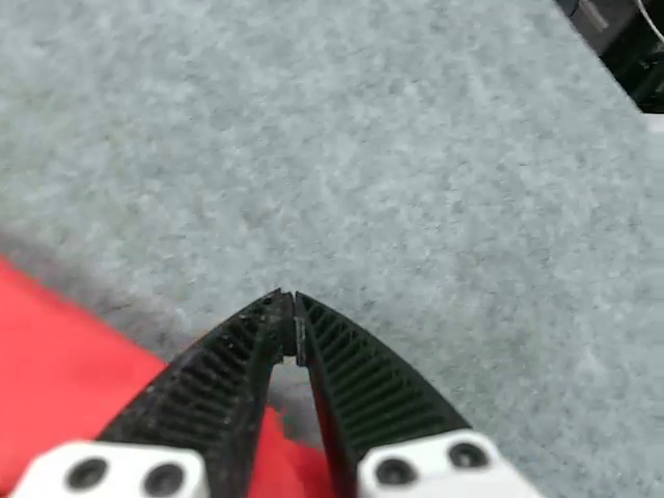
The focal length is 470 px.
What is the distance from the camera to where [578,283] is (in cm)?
20.4

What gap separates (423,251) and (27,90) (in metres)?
0.15

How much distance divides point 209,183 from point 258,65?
47mm

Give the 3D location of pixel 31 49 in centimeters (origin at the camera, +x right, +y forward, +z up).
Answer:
(-9.5, 15.1, 6.2)

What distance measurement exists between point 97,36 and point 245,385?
12.9 cm

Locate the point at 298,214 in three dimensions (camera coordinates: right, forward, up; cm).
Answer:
(-1.0, 17.1, 1.0)

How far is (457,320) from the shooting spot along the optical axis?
0.609ft

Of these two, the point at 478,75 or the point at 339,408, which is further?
the point at 478,75

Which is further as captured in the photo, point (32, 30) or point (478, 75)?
point (478, 75)

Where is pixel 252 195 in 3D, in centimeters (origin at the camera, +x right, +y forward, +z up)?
(-2.6, 16.7, 1.7)

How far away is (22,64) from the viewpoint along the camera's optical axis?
0.493ft

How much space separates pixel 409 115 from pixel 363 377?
0.395 feet

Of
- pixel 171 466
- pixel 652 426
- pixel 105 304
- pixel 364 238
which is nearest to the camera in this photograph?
pixel 171 466

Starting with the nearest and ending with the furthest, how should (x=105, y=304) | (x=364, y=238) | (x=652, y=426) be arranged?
(x=105, y=304), (x=364, y=238), (x=652, y=426)

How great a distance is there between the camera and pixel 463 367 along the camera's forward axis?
0.18m

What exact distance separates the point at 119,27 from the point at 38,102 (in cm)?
3.7

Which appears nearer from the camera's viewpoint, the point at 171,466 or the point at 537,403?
the point at 171,466

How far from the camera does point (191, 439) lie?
0.08 metres

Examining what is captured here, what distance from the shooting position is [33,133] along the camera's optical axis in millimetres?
149

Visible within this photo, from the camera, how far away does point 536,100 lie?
0.21 metres

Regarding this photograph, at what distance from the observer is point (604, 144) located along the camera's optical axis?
0.702ft

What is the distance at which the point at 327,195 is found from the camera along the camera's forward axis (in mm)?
175
